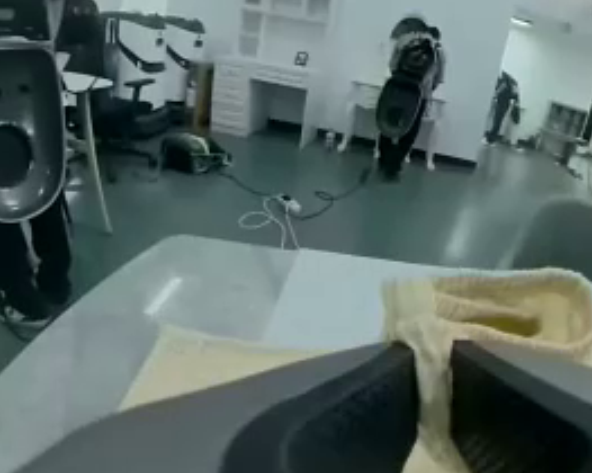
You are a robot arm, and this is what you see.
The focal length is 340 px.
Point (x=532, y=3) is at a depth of 3.4 m.
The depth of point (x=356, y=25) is 3.1 m.
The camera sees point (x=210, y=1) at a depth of 3.3 m.
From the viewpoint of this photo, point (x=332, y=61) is 3.3 m away.
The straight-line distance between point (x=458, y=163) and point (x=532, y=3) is 3.0 m.
